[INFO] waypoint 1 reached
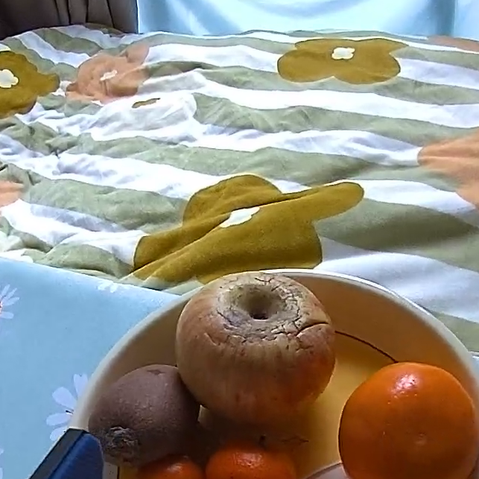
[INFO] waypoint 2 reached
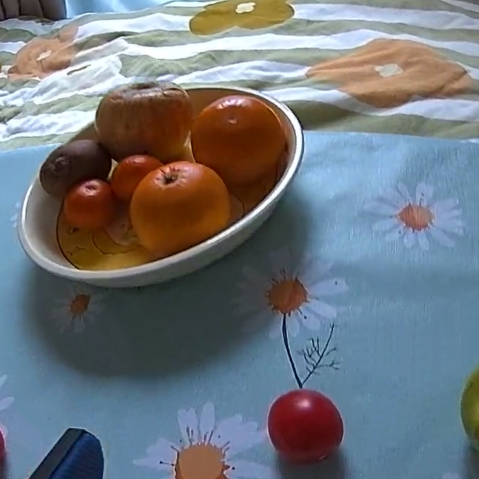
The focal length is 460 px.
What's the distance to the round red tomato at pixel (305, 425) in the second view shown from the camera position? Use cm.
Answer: roughly 18.2 centimetres
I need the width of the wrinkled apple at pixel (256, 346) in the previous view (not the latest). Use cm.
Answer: roughly 6.8 centimetres
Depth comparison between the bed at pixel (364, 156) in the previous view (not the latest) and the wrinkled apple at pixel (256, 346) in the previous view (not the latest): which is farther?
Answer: the bed
